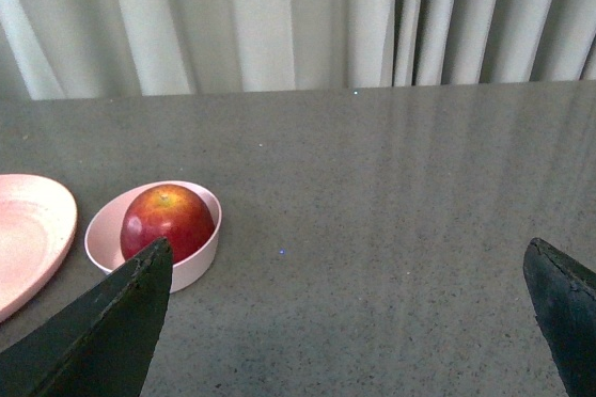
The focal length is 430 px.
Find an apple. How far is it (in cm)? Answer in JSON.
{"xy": [167, 210], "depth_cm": 35.7}
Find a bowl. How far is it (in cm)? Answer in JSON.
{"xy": [103, 235], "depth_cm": 38.7}
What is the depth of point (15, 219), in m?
0.448
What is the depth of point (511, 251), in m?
0.410
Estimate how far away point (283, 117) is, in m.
0.648
